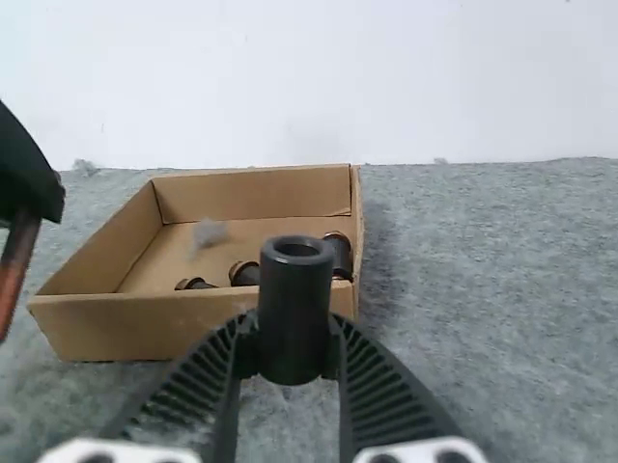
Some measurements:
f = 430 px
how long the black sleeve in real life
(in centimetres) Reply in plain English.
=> The overall length of the black sleeve works out to 3.9 centimetres.
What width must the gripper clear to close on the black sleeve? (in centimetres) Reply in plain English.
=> From the image, the width of the black sleeve is estimated at 1.8 centimetres.
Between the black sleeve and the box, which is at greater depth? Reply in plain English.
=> Of the black sleeve and the box, the one with the larger depth is the box.
